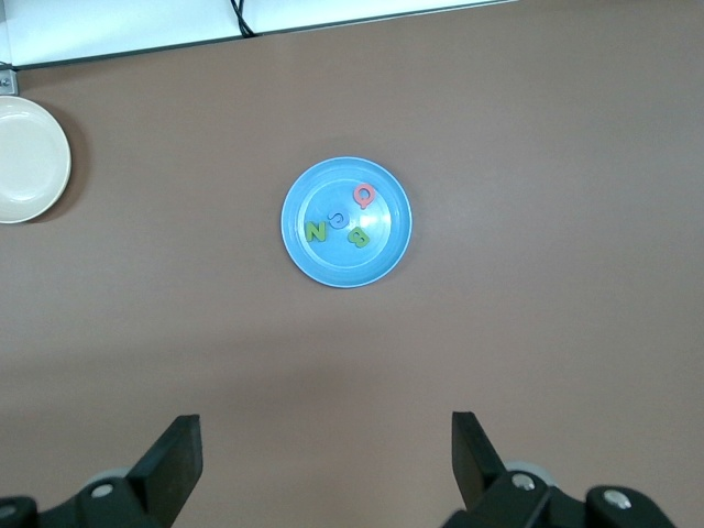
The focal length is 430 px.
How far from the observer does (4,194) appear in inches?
26.83

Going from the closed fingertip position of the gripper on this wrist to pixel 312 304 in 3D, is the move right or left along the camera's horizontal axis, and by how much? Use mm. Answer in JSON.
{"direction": "left", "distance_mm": 55}

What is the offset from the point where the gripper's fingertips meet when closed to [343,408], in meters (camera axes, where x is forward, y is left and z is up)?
(0.503, 0.006, -0.164)

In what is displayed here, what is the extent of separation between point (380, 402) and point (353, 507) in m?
0.173

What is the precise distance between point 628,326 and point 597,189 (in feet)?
0.706

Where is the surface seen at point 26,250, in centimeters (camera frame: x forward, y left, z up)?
(68.9, 53.6, 2.5)

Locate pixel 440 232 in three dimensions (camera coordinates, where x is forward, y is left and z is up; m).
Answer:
(0.661, -0.133, 0.051)

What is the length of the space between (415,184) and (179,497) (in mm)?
587

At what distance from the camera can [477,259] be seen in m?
0.659

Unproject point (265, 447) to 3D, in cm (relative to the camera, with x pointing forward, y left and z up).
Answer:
(67.1, 14.1, -28.7)

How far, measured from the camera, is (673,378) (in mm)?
646

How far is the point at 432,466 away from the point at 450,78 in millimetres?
606

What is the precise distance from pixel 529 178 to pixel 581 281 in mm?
177

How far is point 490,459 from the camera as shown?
0.115 meters

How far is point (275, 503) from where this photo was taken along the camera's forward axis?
67.0 cm

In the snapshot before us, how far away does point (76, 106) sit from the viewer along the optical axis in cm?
68.5

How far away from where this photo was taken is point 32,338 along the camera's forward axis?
68.8 centimetres

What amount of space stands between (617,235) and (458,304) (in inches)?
10.48

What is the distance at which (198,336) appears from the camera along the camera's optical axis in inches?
26.68

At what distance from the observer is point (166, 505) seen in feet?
0.398

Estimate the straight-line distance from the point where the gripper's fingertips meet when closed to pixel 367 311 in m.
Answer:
0.503

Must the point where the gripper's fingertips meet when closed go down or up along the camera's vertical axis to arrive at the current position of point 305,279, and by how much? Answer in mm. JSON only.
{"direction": "up", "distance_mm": 38}
